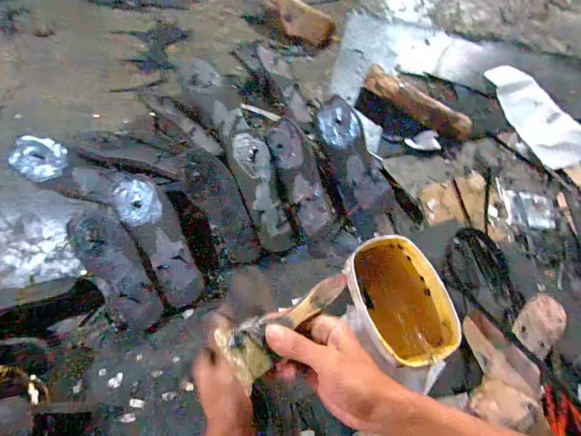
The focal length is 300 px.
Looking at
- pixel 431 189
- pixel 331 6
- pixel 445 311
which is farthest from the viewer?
pixel 331 6

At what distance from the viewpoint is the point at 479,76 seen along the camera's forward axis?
744 millimetres

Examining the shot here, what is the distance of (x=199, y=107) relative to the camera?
2.091 feet

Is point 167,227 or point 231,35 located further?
point 231,35

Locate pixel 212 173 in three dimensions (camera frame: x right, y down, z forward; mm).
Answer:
(-150, -86, 583)

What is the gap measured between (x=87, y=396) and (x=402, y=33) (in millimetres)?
1039

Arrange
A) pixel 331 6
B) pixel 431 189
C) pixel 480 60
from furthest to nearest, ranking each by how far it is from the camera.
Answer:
1. pixel 331 6
2. pixel 480 60
3. pixel 431 189

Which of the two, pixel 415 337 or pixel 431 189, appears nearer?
pixel 415 337

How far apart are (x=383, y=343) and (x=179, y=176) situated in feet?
1.503

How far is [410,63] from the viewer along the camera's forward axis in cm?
74.5

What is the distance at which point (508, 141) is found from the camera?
0.694 m

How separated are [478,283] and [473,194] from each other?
0.194 metres

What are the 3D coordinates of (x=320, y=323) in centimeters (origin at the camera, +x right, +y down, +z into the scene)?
(2.9, 10.4, 29.7)

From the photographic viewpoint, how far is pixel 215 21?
793 mm

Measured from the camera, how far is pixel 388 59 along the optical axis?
760 millimetres

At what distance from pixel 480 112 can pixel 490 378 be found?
0.578 meters

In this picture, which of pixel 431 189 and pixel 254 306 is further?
pixel 431 189

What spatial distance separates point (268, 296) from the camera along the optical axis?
565mm

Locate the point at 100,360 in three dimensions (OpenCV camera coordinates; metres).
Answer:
(-0.324, 0.243, 0.517)

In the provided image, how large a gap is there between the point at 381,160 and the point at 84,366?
0.669 meters

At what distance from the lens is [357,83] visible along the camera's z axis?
0.743 metres

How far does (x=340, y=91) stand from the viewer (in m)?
0.742

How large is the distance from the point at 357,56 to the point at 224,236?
576mm
